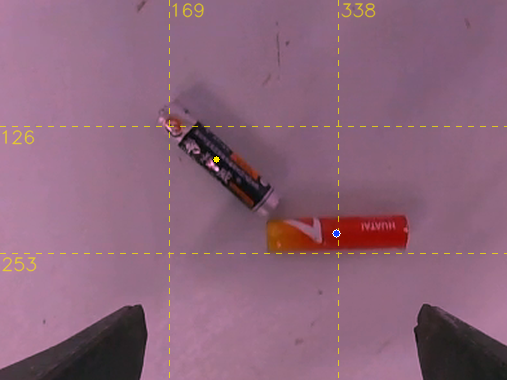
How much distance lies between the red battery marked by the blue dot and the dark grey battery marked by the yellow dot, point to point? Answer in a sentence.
The dark grey battery marked by the yellow dot lies at a distance from the red battery marked by the blue dot of about 4.1 cm.
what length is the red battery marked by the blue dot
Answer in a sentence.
In real life, the red battery marked by the blue dot is about 4.3 cm long.
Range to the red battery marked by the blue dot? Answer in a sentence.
Measured from the camera, the red battery marked by the blue dot is 15.2 cm away.
